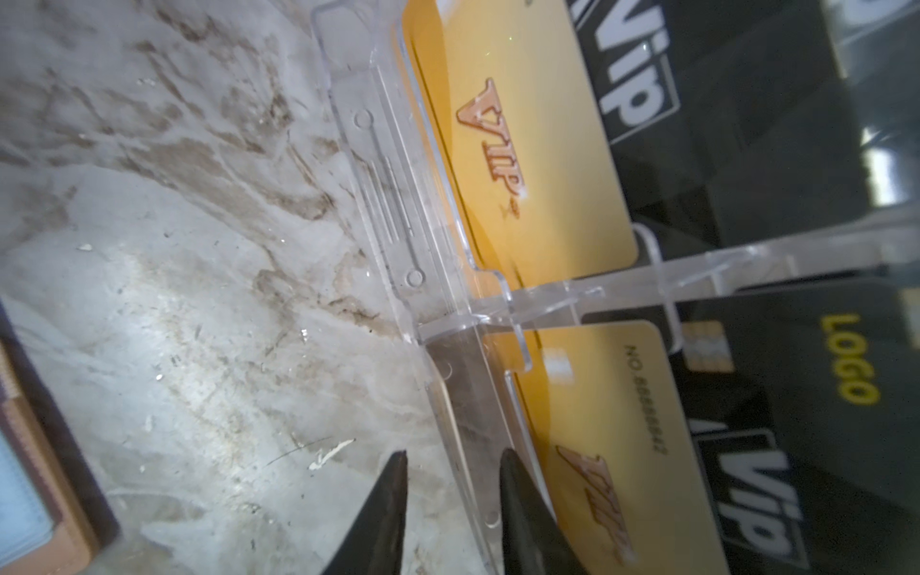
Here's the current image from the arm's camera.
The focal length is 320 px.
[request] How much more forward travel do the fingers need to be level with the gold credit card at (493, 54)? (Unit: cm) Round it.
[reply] 4 centimetres
